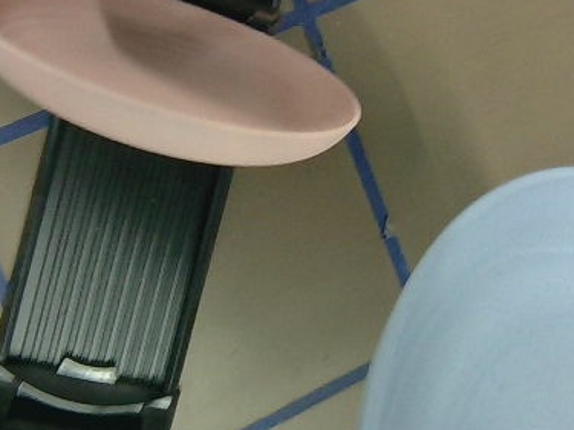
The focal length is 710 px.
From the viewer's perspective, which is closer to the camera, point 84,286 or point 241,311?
point 84,286

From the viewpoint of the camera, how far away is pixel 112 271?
37.4 centimetres

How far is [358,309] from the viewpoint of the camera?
18.61 inches

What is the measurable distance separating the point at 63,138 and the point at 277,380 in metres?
0.208

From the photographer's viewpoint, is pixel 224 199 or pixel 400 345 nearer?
pixel 400 345

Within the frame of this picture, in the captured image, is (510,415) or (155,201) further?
(155,201)

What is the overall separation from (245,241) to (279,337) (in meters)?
0.068

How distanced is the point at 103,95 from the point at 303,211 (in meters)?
0.245

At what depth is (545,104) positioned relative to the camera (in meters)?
0.493

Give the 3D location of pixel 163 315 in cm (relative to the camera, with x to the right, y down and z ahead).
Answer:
(-6.7, 5.5, 38.1)

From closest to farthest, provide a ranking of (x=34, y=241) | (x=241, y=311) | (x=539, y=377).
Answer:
(x=539, y=377), (x=34, y=241), (x=241, y=311)

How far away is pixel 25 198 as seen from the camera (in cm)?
41.7

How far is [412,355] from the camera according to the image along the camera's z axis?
191mm

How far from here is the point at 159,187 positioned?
376 millimetres

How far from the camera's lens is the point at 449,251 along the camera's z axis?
0.193 m

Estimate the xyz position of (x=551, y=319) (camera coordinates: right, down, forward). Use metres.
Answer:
(0.082, 0.032, 0.215)

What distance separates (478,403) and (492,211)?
0.182 feet

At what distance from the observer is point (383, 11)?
0.461m

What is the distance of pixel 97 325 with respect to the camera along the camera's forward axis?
37.5cm

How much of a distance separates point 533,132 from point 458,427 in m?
0.340

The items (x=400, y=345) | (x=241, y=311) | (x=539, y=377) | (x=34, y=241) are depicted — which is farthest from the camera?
(x=241, y=311)

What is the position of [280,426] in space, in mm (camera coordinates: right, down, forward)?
(-4, 141, 467)

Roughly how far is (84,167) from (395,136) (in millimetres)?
204
